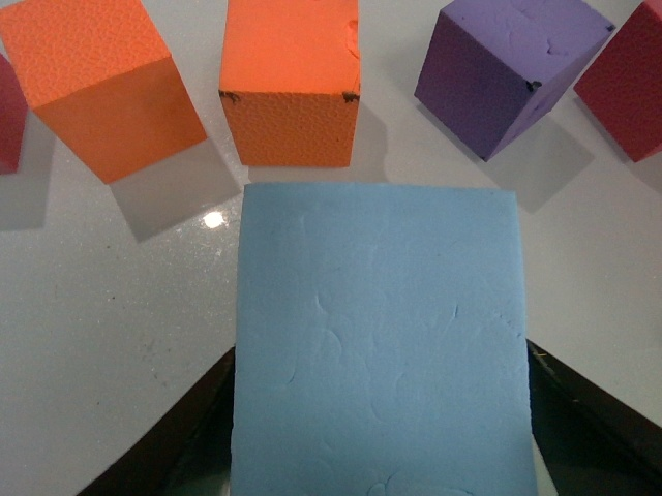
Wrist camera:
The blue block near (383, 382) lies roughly 3 centimeters from the fingertips.
